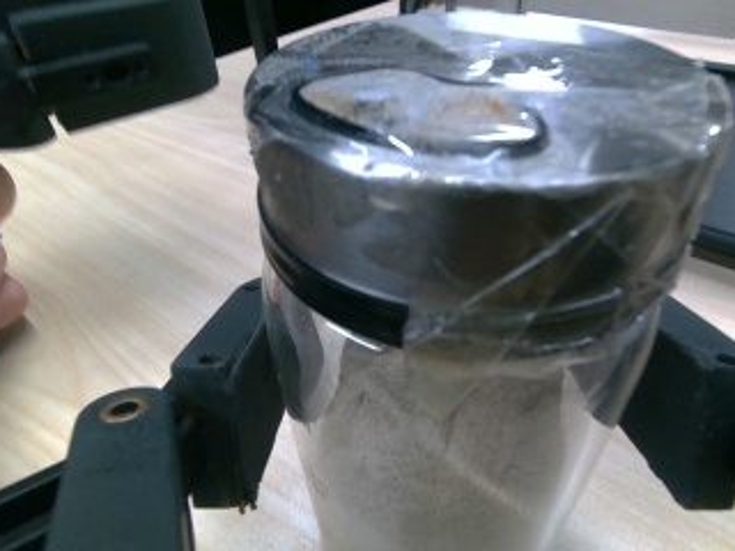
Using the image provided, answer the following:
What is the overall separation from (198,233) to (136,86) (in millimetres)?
120

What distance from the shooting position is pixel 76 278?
212mm

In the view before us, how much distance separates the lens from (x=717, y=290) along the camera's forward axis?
0.628 feet

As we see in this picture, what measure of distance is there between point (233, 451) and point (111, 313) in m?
0.15

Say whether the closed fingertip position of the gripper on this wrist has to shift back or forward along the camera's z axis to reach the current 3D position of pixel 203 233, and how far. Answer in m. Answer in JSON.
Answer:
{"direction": "forward", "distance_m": 0.121}

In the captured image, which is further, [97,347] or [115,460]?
[97,347]

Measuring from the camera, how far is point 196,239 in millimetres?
230

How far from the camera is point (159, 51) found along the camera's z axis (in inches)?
4.61

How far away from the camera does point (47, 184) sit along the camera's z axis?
0.28 metres

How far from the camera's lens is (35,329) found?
7.50 inches

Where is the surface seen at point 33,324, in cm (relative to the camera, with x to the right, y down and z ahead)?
(-12.4, 1.8, 19.3)

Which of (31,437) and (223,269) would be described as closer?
(31,437)

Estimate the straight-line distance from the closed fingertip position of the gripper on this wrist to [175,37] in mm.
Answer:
87

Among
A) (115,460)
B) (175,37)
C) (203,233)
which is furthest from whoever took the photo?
(203,233)

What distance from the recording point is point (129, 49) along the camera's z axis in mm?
114

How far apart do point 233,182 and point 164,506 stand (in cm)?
23.1

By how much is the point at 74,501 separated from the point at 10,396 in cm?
14.4

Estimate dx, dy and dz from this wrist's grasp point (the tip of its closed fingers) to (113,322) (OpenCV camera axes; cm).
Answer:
(-11.1, 0.9, 8.1)

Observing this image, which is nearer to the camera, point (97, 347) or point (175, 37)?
point (175, 37)

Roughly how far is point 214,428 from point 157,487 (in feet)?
0.06

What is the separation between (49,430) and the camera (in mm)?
159

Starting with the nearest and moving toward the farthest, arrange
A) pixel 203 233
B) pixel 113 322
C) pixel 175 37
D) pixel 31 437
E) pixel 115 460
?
pixel 115 460
pixel 175 37
pixel 31 437
pixel 113 322
pixel 203 233

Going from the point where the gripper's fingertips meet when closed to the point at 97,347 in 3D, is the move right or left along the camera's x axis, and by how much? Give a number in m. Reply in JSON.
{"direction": "left", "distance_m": 0.112}

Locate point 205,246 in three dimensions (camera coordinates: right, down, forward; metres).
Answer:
(-0.071, -0.013, 0.226)

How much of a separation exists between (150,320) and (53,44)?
107 millimetres

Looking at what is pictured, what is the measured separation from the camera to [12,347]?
185 millimetres

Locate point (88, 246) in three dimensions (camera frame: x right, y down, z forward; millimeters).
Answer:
(-124, -13, 230)
